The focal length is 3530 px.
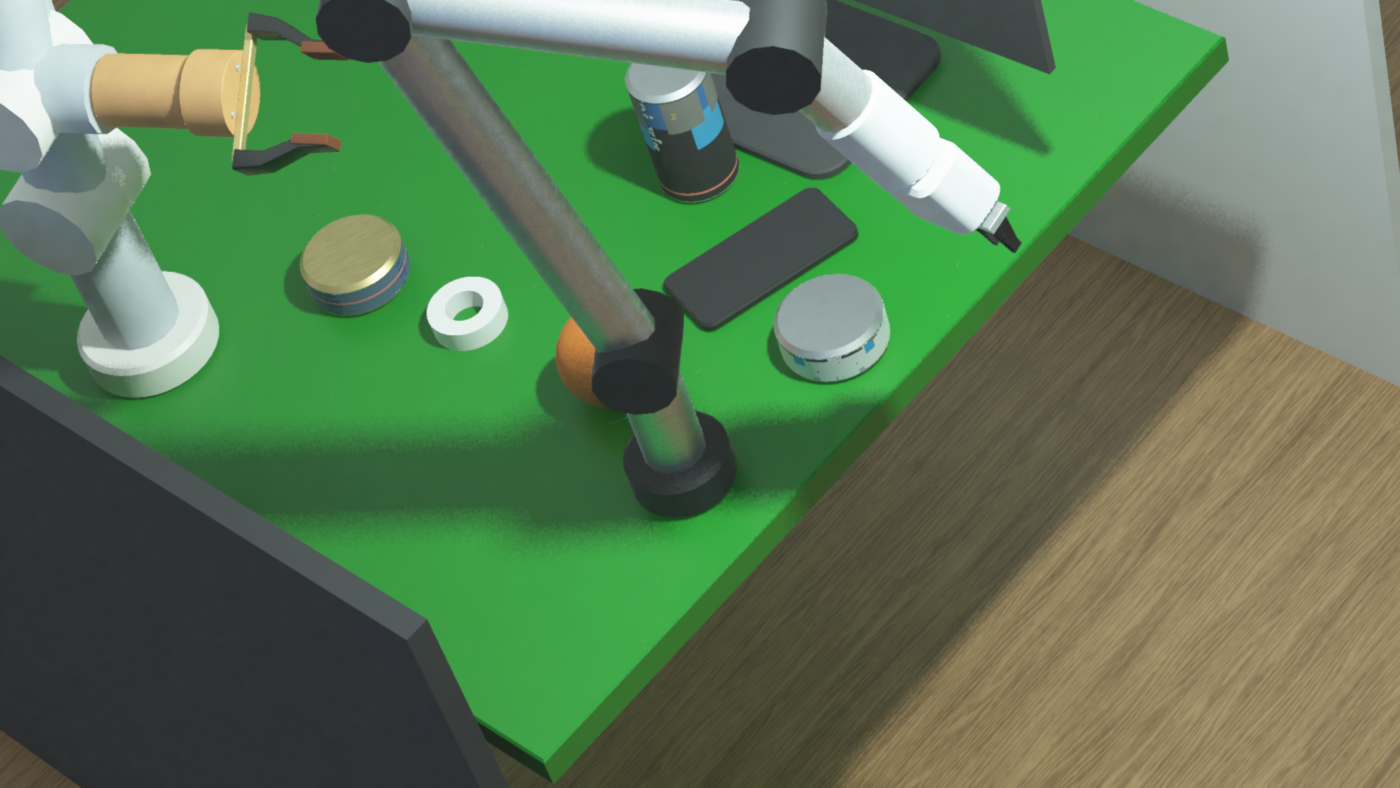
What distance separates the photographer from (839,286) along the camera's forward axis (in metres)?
2.682

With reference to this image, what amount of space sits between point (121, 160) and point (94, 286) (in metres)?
0.111

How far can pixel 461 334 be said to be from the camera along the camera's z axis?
108.84 inches

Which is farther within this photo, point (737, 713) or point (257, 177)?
point (737, 713)

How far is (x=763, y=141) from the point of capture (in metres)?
2.838

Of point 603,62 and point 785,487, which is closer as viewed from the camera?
point 785,487

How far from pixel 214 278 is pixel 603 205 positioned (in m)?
0.330

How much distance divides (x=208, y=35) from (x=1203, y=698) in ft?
3.473

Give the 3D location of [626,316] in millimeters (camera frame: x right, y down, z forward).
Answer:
(-52, -55, 2482)

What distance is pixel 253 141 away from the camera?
9.828 feet

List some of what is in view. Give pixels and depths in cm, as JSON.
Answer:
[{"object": "phone", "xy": [760, 259], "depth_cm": 275.7}]

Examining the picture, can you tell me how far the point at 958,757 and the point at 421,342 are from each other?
27.13 inches

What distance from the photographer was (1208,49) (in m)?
2.803

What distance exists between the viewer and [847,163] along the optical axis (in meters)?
2.807

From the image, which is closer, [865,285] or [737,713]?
[865,285]

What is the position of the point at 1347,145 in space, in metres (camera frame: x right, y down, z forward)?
(0.569, -0.218, 3.099)

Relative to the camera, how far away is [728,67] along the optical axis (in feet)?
7.348

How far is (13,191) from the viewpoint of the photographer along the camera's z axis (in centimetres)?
269.2
